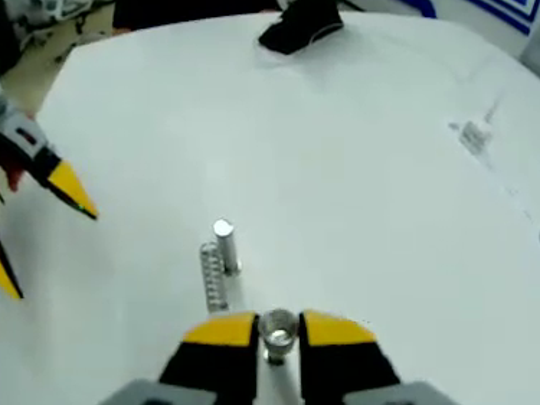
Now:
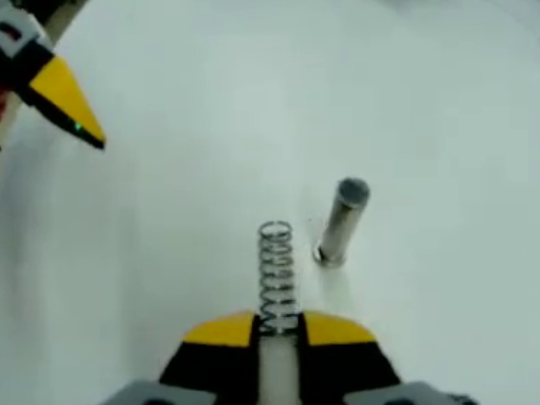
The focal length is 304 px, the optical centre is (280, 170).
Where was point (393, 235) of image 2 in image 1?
[274, 254]
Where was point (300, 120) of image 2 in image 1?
[218, 179]
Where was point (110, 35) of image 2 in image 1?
[84, 105]
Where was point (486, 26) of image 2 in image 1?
[398, 76]
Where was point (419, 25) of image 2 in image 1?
[330, 87]
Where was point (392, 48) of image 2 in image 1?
[299, 113]
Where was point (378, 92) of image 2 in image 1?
[278, 153]
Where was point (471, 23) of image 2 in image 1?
[383, 76]
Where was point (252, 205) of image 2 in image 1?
[184, 236]
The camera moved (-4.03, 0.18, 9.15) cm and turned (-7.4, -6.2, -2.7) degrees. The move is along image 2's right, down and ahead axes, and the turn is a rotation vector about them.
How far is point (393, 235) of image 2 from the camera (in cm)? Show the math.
Same point in image 1: (274, 254)
Lens distortion: too large to triangulate
Depth by eye ≈ 14.8 cm
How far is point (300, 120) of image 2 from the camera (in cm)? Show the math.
Same point in image 1: (218, 179)
Lens distortion: small
Without the rotation = (218, 179) rotated by (7.4, 6.2, 2.7) degrees = (252, 138)
Shift in x = 252 - 300 = -48 px
Pixels from centre = 252 - 280 = -28 px
Depth = (focal length · move right - pixels from centre · move ahead) / shift = (304 · (-4.03) - (-28) · 9.15) / (-48) = (-1225.12 - (-256.2)) / (-48) = -968.92 / (-48) = 20.2 cm
